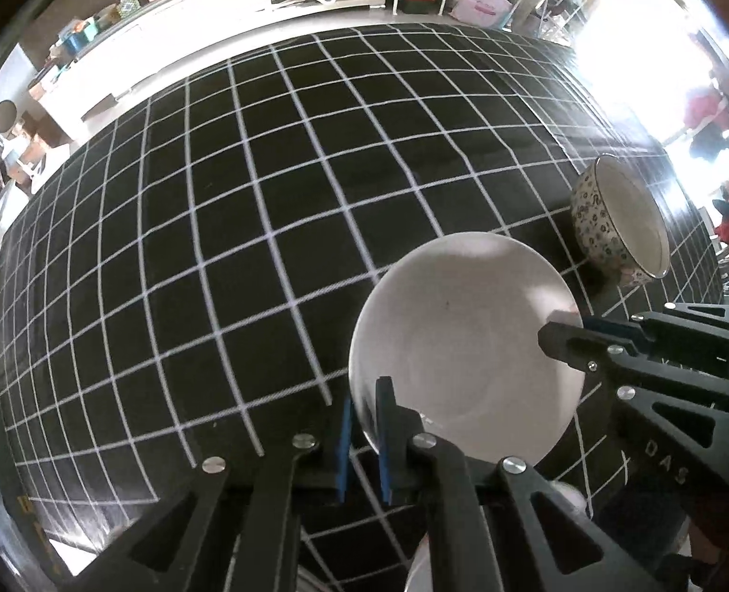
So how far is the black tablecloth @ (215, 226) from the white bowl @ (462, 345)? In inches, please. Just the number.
7.0
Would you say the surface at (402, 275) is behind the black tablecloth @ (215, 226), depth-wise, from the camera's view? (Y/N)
N
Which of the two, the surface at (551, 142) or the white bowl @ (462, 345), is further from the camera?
surface at (551, 142)
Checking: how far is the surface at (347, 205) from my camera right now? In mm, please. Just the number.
188
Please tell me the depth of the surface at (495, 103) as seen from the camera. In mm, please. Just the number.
229
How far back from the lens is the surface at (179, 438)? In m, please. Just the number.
0.146
